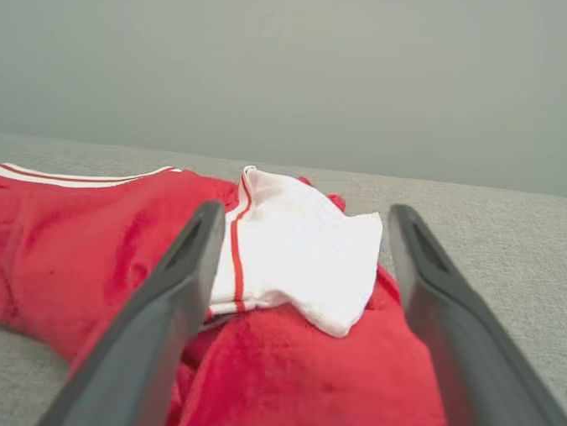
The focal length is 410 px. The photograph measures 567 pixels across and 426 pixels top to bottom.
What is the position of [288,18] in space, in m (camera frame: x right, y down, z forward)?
(0.007, -0.247, 0.505)

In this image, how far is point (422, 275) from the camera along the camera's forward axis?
84 mm

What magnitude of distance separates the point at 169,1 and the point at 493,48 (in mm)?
419

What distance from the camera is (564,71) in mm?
502

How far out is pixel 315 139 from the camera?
0.60 m

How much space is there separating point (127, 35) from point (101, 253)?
1.462ft

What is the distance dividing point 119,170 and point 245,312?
0.21m

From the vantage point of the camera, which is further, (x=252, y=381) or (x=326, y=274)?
(x=326, y=274)

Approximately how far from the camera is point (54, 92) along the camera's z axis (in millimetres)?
613

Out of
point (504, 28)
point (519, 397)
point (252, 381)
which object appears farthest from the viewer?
point (504, 28)

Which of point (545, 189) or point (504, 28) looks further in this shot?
point (545, 189)

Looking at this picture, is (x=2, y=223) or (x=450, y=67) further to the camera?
(x=450, y=67)

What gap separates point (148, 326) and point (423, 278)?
53mm

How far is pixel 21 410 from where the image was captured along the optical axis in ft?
0.60

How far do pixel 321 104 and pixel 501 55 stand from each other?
238 millimetres

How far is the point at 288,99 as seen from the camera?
0.57 m

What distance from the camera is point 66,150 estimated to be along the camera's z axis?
37.8 cm

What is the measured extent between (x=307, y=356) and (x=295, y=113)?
44.9cm

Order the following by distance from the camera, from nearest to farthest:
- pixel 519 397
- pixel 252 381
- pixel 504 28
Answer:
1. pixel 519 397
2. pixel 252 381
3. pixel 504 28

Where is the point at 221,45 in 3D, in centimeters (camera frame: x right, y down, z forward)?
(-8.4, -22.4, 53.6)

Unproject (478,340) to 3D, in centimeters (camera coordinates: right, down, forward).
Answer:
(3.3, 2.1, 7.1)

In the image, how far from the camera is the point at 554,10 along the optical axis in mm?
460

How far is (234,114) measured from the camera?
59.6 centimetres
